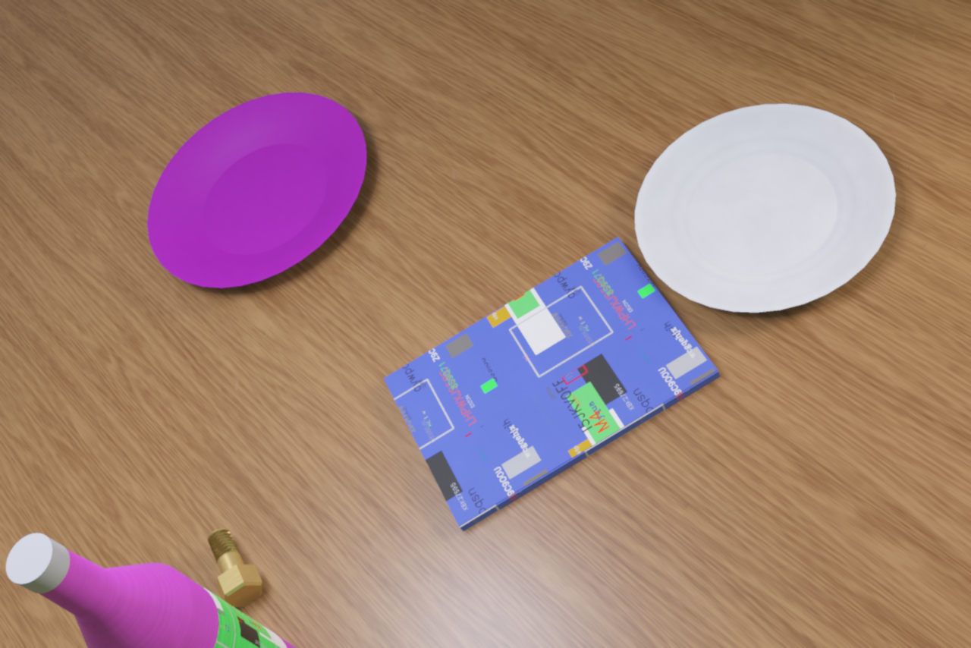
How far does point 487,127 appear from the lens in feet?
3.747

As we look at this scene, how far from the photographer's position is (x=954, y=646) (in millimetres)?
774

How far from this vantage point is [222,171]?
4.002 ft

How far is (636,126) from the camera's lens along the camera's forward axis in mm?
1085

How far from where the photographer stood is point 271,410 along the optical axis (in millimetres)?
1047

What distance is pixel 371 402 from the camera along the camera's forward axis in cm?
101.8

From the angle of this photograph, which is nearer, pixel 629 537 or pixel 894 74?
pixel 629 537

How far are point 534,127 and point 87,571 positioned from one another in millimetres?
615

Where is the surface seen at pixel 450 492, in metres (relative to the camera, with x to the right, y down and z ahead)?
(-0.028, 0.135, 0.937)

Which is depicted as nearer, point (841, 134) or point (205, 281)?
point (841, 134)

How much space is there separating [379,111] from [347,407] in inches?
13.37

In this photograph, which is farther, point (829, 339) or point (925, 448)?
point (829, 339)

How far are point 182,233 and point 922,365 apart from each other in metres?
0.713

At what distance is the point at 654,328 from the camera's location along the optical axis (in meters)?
0.957

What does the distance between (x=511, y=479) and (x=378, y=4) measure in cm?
61.1

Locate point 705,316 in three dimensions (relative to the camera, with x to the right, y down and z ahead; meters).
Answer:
(0.181, -0.007, 0.959)

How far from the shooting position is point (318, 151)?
1190mm
